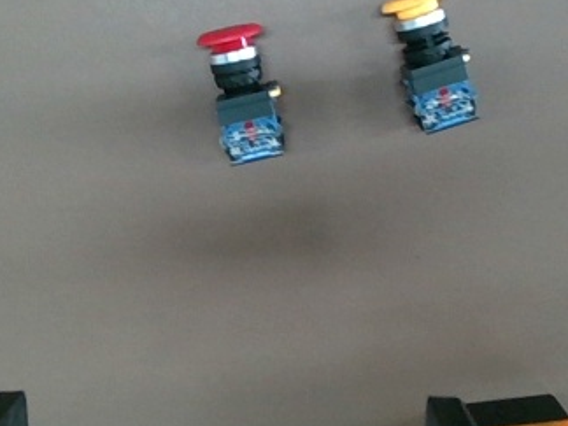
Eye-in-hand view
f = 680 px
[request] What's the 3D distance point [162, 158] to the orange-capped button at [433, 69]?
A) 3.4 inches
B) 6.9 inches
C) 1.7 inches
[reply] B
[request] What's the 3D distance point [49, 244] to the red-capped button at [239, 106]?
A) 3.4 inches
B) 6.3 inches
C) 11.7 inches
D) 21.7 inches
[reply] B
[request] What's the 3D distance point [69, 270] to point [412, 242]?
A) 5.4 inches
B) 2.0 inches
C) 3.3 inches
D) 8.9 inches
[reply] D
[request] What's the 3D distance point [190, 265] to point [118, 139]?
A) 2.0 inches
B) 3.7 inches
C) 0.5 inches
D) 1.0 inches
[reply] B
